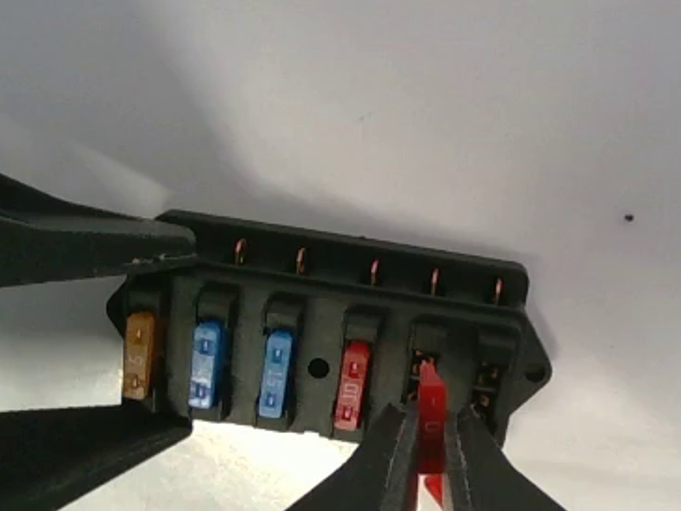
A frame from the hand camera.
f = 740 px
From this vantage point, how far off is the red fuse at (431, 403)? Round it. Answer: 14 centimeters.
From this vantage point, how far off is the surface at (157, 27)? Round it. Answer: 19 centimeters.
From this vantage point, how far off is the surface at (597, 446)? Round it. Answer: 19 centimeters.
